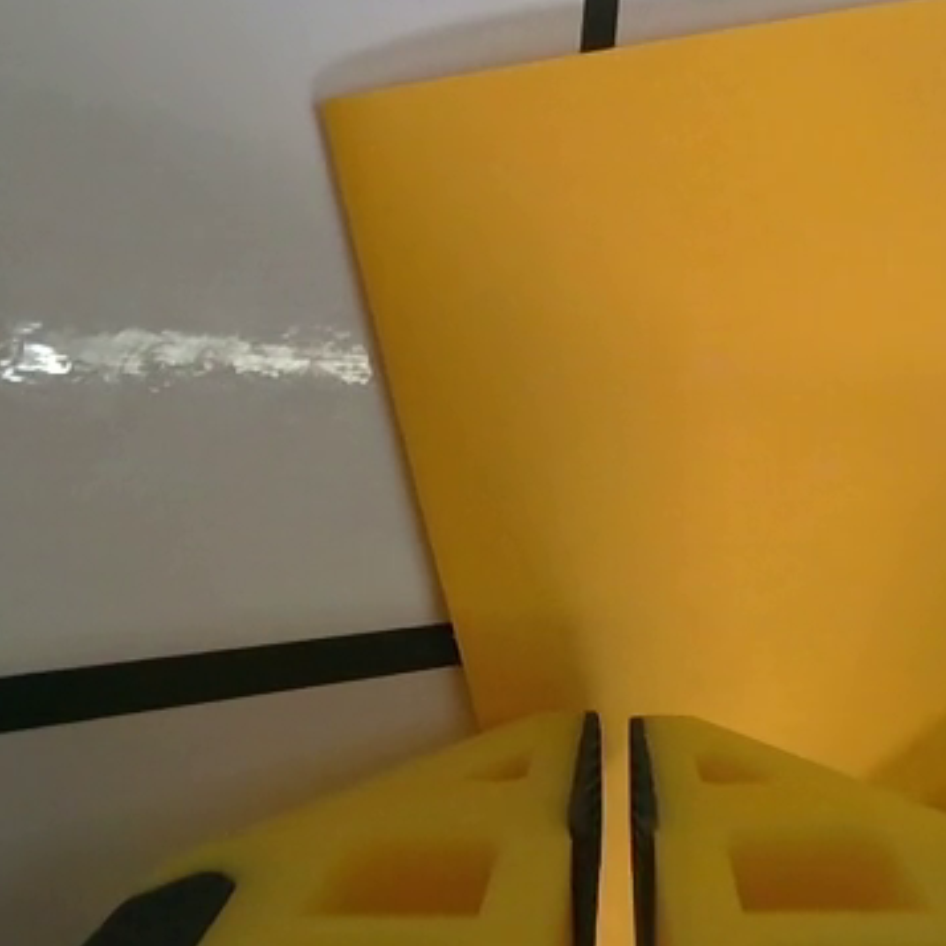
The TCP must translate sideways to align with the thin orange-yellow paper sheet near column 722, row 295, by 0.4 inches to the right.
